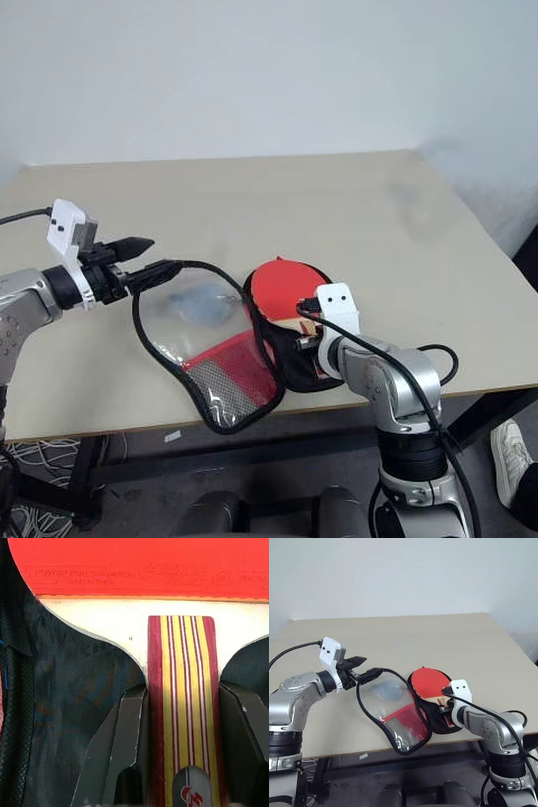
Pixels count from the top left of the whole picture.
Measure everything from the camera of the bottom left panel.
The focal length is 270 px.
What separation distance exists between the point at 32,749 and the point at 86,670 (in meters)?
0.04

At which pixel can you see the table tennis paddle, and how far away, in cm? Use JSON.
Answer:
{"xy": [171, 546], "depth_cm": 10.2}

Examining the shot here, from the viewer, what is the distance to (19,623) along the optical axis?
0.12 m

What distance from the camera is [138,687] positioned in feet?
0.31

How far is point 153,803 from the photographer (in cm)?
7.9

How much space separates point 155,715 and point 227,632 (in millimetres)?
41

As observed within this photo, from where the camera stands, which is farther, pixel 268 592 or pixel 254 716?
pixel 268 592

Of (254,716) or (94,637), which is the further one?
(94,637)

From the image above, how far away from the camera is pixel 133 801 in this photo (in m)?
0.07

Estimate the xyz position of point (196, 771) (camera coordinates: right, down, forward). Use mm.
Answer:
(18, 29, 79)

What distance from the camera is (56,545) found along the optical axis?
0.10 metres

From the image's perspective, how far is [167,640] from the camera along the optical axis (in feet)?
0.30

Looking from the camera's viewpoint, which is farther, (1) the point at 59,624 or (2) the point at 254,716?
(1) the point at 59,624

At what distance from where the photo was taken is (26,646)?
0.12m

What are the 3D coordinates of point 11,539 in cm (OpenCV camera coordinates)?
(-4.8, -5.2, 10.3)

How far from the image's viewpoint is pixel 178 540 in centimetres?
10.2

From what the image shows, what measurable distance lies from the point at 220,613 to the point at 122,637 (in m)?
0.04

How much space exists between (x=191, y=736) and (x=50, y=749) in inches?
2.31
